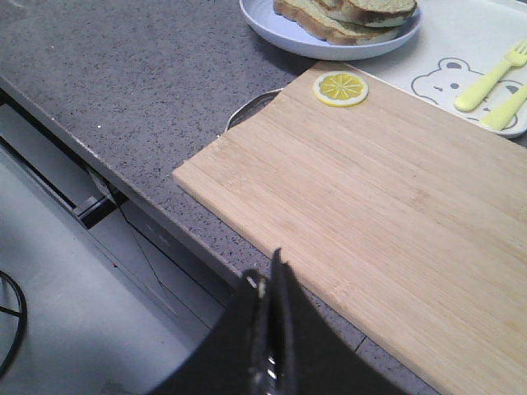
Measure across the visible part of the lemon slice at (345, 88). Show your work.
Physical span: about 5.8 cm
Opposite edges: (313, 88), (367, 88)
Apparent span = 367 - 313 = 54 px
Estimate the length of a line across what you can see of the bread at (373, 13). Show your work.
Physical span: about 9.9 cm
Opposite edges: (325, 13), (412, 13)
Apparent span = 412 - 325 = 87 px
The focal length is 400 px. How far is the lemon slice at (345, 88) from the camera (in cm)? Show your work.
Depth = focal length * physical span / apparent span = 400 * 5.8 / 54 = 43.0 cm
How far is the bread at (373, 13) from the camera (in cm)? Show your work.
Depth = focal length * physical span / apparent span = 400 * 9.9 / 87 = 45.5 cm
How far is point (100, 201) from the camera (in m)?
0.622
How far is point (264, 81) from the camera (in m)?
0.481
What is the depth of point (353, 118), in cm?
41.2
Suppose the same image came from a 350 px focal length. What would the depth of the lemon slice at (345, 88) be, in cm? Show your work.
Depth = focal length * physical span / apparent span = 350 * 5.8 / 54 = 37.6 cm
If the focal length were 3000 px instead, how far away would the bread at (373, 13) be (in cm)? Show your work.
Depth = focal length * physical span / apparent span = 3000 * 9.9 / 87 = 341.4 cm
